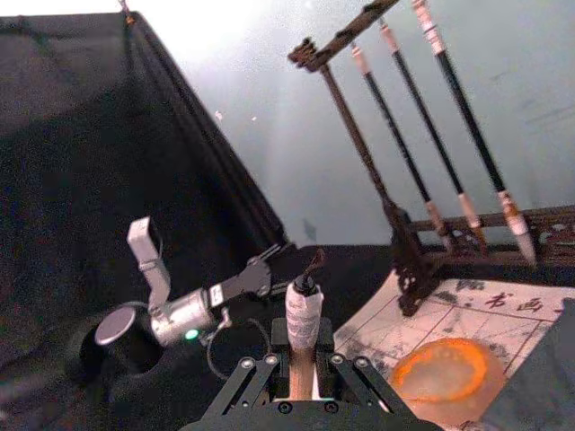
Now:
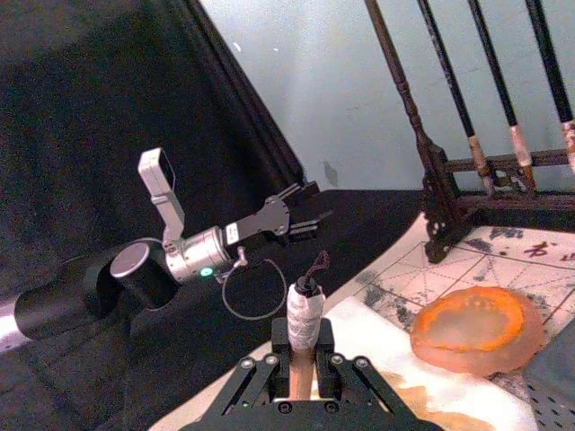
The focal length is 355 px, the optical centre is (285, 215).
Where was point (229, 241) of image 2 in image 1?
[213, 303]
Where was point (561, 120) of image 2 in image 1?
[497, 190]
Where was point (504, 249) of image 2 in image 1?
[468, 300]
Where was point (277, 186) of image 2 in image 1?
[259, 246]
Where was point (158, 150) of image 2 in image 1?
[147, 219]
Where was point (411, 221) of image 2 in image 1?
[385, 277]
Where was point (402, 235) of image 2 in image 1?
[378, 291]
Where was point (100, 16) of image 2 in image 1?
[91, 95]
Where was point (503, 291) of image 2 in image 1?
[469, 341]
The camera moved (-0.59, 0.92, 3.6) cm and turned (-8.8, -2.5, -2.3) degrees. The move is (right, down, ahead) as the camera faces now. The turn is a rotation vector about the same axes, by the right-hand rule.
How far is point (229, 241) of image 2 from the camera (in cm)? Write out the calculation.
Same point in image 1: (213, 303)
Lens distortion: small
Without the rotation = (213, 303) rotated by (8.8, 2.5, 2.3) degrees = (228, 244)
Parallax in y = 244 - 241 = 3 px, too small to triangulate
Depth by eye ≈ 47.1 cm
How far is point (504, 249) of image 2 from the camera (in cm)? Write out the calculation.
Same point in image 1: (468, 300)
Lens distortion: small
Without the rotation = (468, 300) rotated by (8.8, 2.5, 2.3) degrees = (480, 253)
Parallax in x = 480 - 504 = -24 px
Pixels from centre = 480 - 285 = 195 px
Depth = (focal length × move right - pixels from centre × move ahead) / parallax = (355 × (-0.59) - 195 × 3.6) / (-24) = (-209.45 - 702) / (-24) = -911.45 / (-24) = 38.0 cm
